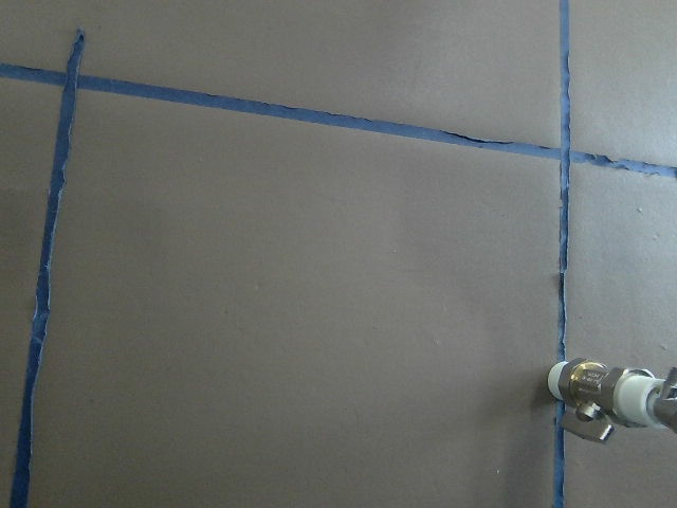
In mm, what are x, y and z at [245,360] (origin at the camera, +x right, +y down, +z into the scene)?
(-67, 75, 356)

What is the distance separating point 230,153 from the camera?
36.6 cm

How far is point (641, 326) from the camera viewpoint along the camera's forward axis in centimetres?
43.9

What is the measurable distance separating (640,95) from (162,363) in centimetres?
48.1

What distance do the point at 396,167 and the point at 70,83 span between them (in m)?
0.245

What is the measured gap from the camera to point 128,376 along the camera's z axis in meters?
0.336

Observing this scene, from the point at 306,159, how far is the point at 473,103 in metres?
0.155

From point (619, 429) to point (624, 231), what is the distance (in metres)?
0.174

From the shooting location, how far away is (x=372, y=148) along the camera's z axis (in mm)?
394

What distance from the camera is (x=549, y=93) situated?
0.438 m

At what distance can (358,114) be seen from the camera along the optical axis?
393mm

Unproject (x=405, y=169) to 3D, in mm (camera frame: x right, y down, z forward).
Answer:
(54, -71, 399)

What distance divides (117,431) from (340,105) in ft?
0.942

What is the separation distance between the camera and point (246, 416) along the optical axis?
35.2 centimetres

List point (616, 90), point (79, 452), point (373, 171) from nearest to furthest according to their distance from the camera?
point (79, 452), point (373, 171), point (616, 90)

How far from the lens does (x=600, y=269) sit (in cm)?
43.4

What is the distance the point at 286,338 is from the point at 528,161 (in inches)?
10.08

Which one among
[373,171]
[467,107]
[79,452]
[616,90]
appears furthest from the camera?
[616,90]

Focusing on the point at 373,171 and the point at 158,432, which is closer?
the point at 158,432

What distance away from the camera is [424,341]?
1.278 feet

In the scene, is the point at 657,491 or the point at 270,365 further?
the point at 657,491

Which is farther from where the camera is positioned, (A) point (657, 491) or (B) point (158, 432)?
(A) point (657, 491)

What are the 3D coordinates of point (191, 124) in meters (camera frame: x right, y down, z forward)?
(-0.108, -0.097, 0.361)
